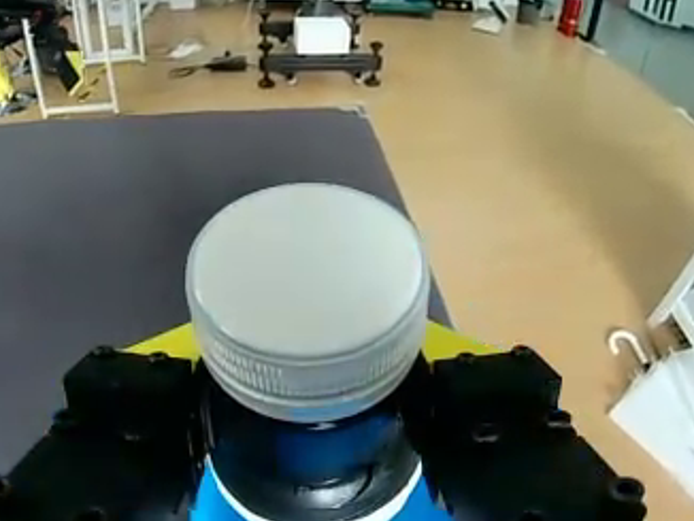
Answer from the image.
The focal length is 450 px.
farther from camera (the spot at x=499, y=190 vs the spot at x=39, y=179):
spot at x=499, y=190
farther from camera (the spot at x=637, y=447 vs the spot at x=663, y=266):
spot at x=663, y=266
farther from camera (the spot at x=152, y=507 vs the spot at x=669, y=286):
spot at x=669, y=286
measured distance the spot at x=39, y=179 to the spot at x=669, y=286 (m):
1.91
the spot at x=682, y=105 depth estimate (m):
2.58
